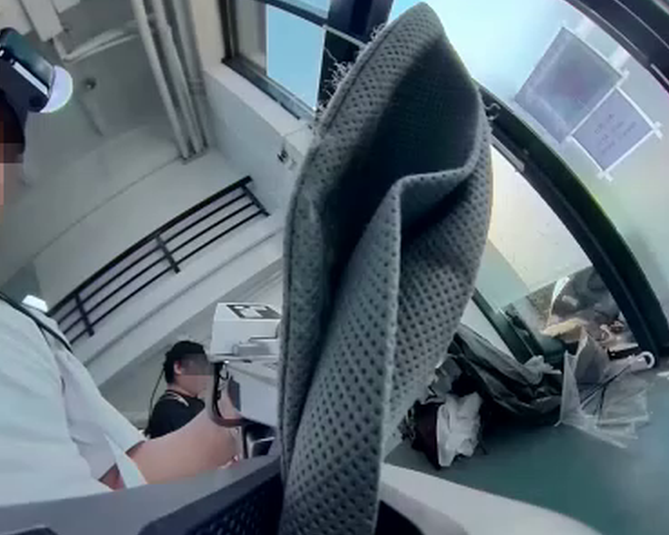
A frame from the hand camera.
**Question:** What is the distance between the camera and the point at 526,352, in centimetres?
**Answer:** Roughly 162.4 centimetres.

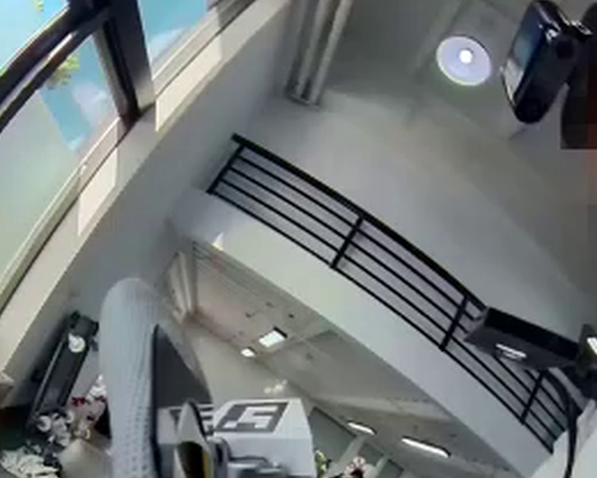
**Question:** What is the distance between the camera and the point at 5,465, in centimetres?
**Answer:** Roughly 106.8 centimetres.

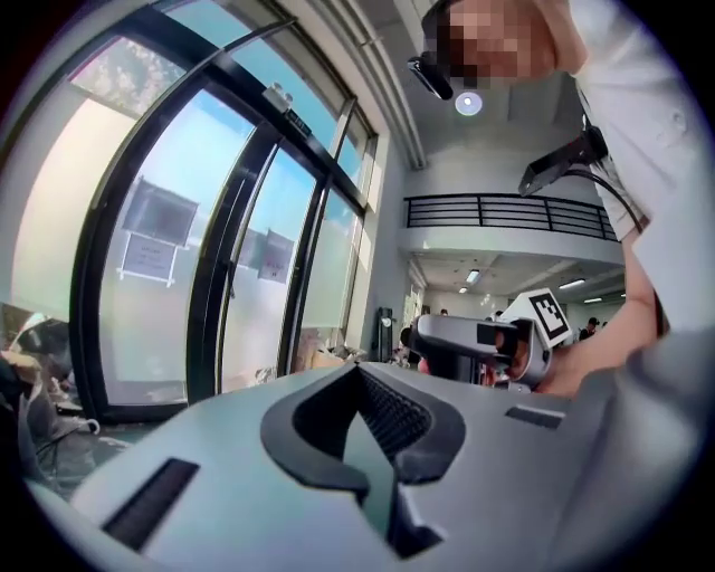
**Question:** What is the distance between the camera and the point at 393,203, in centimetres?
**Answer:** Roughly 256.8 centimetres.

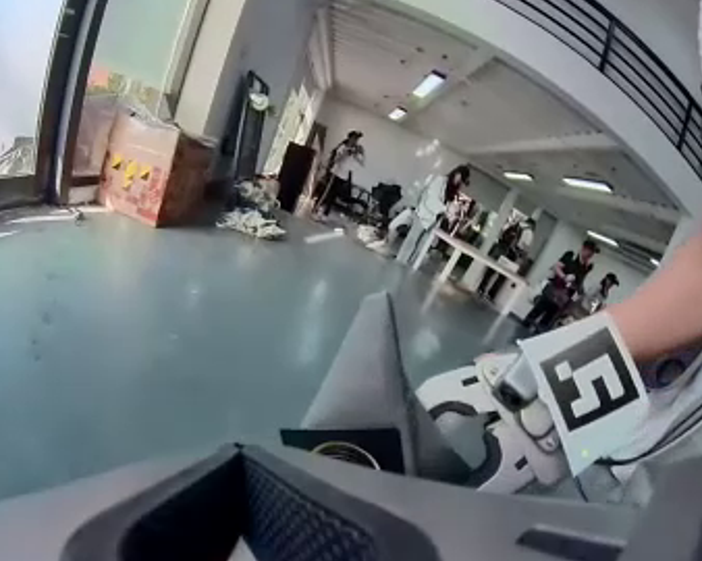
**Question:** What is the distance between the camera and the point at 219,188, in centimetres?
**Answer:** Roughly 212.0 centimetres.

